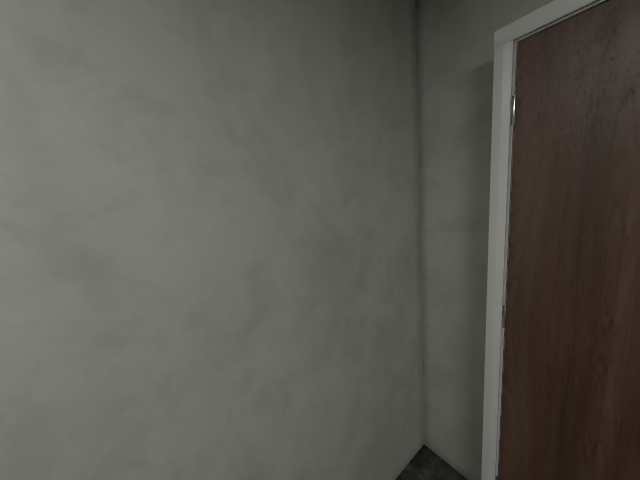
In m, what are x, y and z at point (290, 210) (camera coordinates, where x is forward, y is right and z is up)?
(0.771, -0.097, 0.097)

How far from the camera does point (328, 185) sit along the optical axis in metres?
0.856

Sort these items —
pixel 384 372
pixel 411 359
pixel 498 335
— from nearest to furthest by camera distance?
pixel 498 335 → pixel 384 372 → pixel 411 359

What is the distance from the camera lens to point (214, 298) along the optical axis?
0.650 meters

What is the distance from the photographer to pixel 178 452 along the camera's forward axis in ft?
2.056

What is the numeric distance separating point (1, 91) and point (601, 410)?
168.0cm

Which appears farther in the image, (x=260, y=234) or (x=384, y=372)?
(x=384, y=372)

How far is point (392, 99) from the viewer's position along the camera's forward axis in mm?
1030

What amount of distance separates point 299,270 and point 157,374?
46.3 centimetres

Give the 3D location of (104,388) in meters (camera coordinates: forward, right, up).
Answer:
(0.525, -0.481, -0.332)

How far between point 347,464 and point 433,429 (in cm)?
66.2

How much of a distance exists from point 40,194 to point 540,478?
176.6cm

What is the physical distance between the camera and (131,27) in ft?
1.653

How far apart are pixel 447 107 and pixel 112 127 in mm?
1191

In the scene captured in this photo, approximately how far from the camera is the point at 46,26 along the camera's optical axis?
43.4 centimetres

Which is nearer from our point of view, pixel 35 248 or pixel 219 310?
pixel 35 248

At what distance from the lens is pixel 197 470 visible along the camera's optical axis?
25.98 inches

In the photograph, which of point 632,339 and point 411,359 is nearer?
point 632,339

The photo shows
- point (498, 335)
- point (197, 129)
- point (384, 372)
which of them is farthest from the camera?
point (384, 372)

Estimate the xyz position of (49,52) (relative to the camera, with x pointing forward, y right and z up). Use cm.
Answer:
(43.9, -50.5, 35.0)

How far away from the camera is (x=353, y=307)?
0.987m

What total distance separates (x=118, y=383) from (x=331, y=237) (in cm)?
70.0

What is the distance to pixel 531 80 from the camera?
2.423 ft
